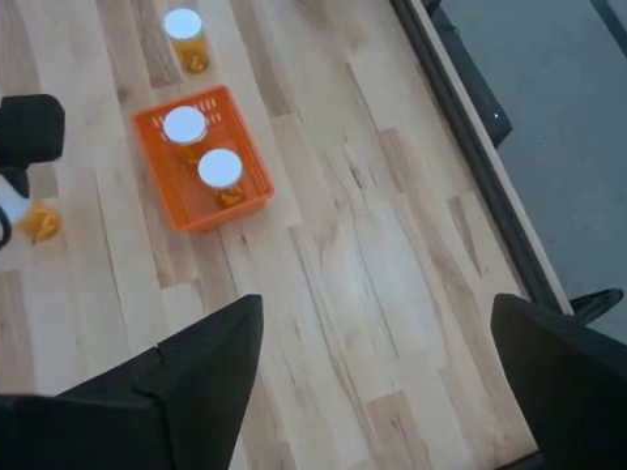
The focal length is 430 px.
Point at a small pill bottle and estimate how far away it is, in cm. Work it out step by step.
Location: (182, 21)
Edge pixels: (174, 47), (204, 33)
Size in the image = √((204 - 174)² + (47 - 33)²) = 33 px
True size ≈ 4.0 cm
Distance = focal length · true size / size in the image = 430 · 4.0 / 33 = 52.1 cm
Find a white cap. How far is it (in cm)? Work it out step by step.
Location: (220, 167)
Edge pixels: (197, 169), (242, 169)
Size in the image = 242 - 197 = 45 px
True size ≈ 4.6 cm
Distance = focal length · true size / size in the image = 430 · 4.6 / 45 = 44.0 cm
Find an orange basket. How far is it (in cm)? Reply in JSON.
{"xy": [190, 203], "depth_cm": 50.2}
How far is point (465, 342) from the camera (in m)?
0.479
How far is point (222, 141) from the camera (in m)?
0.520
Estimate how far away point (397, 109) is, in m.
0.566
